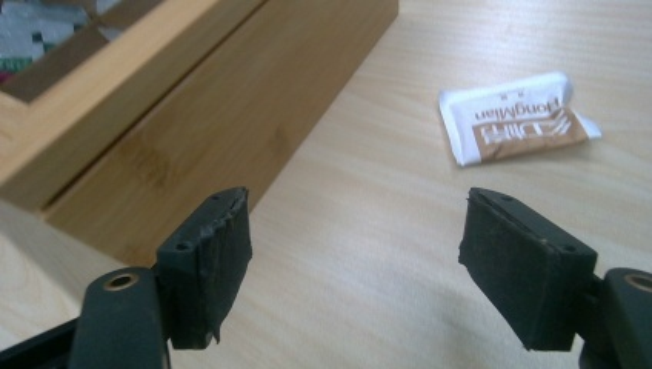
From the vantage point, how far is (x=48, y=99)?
9.8 cm

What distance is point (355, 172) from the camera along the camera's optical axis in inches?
6.66

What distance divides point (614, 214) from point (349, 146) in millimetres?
118

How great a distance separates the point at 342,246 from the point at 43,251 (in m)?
0.17

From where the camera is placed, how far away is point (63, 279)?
0.17 m

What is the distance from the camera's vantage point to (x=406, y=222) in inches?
5.88

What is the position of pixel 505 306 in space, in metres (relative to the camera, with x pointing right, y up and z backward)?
(0.042, -0.029, -0.078)

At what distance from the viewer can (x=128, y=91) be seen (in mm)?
98

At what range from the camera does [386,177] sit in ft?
0.54

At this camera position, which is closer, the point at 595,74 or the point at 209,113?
the point at 209,113

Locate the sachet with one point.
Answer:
(515, 116)

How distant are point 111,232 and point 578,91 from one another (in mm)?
219

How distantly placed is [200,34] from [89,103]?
0.04 metres

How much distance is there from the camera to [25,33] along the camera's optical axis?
0.539ft

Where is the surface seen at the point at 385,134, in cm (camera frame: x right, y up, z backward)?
(3.2, 2.7, -17.9)

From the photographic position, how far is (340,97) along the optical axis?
0.20 meters

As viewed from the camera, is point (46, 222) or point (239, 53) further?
point (239, 53)
